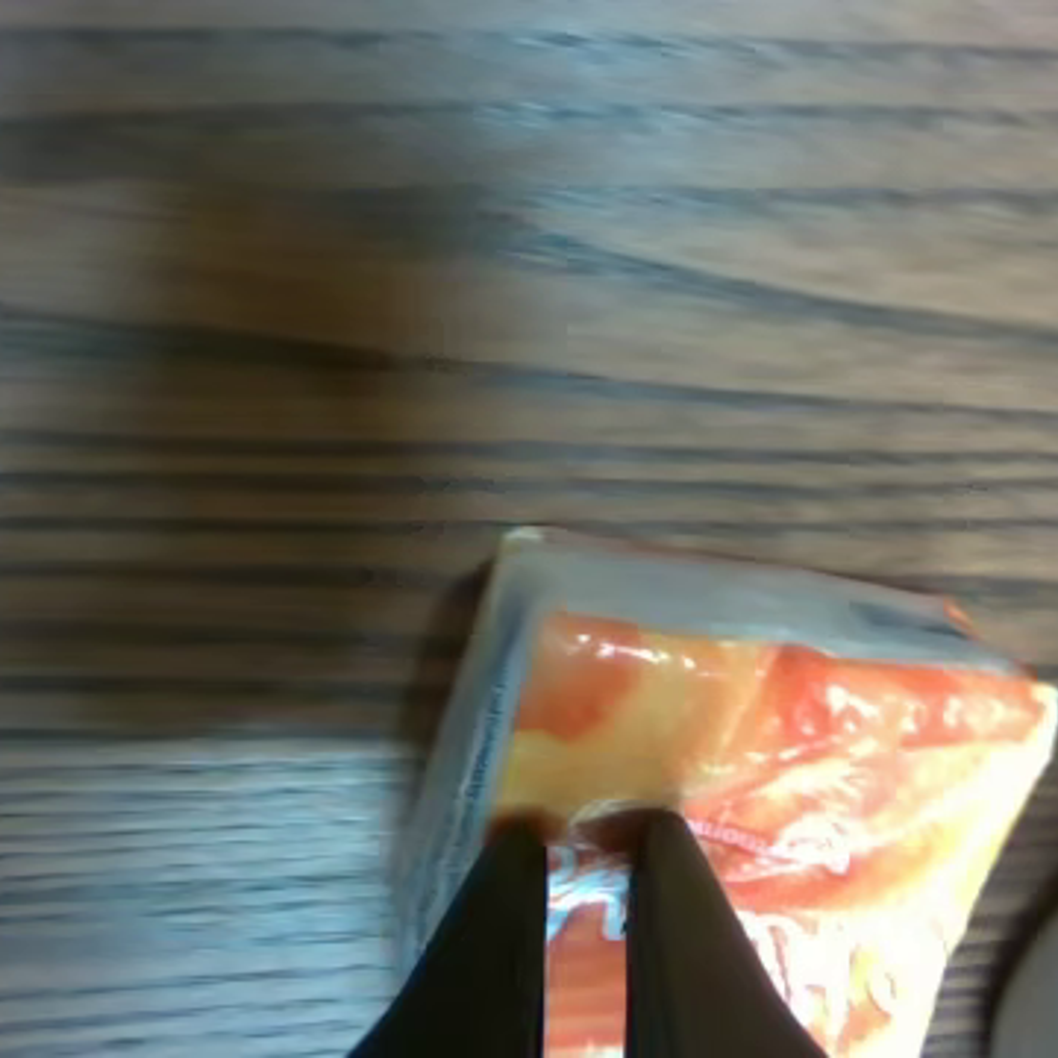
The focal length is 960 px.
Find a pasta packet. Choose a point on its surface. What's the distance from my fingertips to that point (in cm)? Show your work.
Where the fingertips would meet: at (560, 870), depth: about 9.5 cm
Pasta packet: at (774, 700), depth: about 9.5 cm
Forward = object depth - fingertip depth = 9.5 - 9.5 = 0.0 cm
Right of the fingertips: about 2.1 cm
Down from the fingertips: about -1.7 cm
Total distance = sqrt(forward^2 + right^2 + down^2) = sqrt(0.0^2 + 2.1^2 + (-1.7)^2) = 2.7 cm
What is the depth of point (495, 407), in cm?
9.7
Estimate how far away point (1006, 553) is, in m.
0.115
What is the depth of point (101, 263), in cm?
8.6
